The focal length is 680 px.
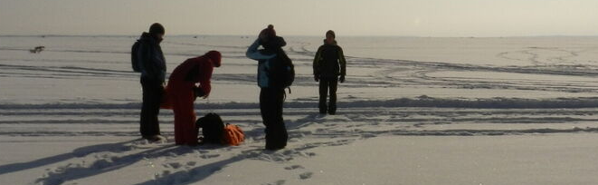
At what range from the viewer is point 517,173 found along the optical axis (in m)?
6.01

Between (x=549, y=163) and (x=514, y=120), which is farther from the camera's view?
(x=514, y=120)

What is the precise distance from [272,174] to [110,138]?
10.2 feet

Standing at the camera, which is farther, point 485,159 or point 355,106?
point 355,106

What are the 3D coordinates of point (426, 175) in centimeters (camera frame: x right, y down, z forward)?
(113, 74, 599)

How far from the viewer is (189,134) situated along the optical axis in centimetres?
770

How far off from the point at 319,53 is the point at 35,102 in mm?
4908

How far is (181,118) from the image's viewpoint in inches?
303

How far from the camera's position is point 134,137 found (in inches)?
335

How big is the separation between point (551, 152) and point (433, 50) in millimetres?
41499

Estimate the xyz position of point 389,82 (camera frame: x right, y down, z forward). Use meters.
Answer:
(2.29, -0.24, 17.14)

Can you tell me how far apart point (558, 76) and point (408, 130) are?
1176 cm

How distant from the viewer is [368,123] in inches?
377

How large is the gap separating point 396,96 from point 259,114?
309 cm

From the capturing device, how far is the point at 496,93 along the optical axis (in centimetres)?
1351

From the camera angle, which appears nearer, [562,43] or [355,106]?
[355,106]

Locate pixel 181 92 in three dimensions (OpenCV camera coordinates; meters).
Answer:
(-1.30, 0.01, 7.80)

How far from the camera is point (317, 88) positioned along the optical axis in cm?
1522

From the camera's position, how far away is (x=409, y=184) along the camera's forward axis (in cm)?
563

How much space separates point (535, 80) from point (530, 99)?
5964 millimetres

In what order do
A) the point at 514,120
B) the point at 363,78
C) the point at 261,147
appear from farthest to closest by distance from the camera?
the point at 363,78
the point at 514,120
the point at 261,147

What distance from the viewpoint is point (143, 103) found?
8.07m

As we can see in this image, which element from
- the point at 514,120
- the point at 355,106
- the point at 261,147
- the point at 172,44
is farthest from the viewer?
the point at 172,44
